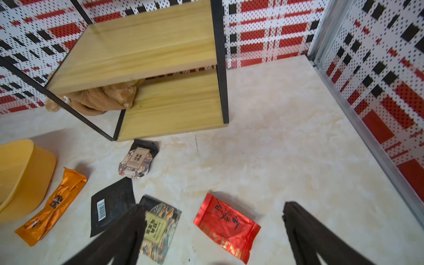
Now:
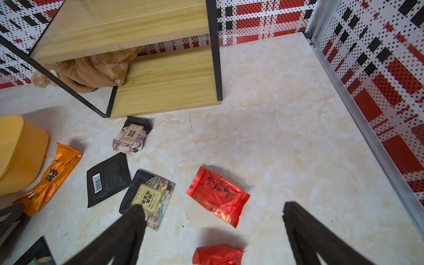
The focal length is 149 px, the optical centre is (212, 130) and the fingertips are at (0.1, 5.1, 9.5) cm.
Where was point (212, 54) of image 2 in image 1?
[218, 77]
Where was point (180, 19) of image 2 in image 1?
[188, 50]
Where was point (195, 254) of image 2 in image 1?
out of view
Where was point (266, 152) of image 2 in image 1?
[275, 178]
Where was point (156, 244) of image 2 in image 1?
out of view
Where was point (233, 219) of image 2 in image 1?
[243, 253]
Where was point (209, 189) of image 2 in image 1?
[217, 219]
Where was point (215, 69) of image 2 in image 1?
[221, 92]
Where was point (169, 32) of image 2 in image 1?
[178, 64]
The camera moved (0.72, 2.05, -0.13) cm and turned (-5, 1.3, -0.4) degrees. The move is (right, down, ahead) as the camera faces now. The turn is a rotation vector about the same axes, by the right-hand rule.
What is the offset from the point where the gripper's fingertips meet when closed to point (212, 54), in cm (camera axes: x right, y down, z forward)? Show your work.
In image 1: (218, 77)
Lens distortion: small
With the camera's turn undone = (218, 77) rotated by (5, -1.3, 0.4) degrees = (215, 62)
Shift in y = 62 - 54 = 8 px, too small to triangulate
Depth ≈ 24.7 cm
Right of the camera ≈ 0.0 cm
Down from the camera ≈ -11.9 cm
From the fingertips = (right, down, depth) - fingertips = (0.0, -11.9, 24.7) - (0.1, 5.1, 9.5) = (-0.1, -17.0, 15.2) cm
Between the fingers? no
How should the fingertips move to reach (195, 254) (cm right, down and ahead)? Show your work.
In image 1: out of view, so can't triangulate
Depth ≈ 22.0 cm
Right of the camera ≈ -2.5 cm
Down from the camera ≈ 17.1 cm
From the fingertips = (right, down, depth) - fingertips = (-2.5, 17.1, 22.0) - (0.1, 5.1, 9.5) = (-2.6, 12.0, 12.5) cm
Between the fingers? no
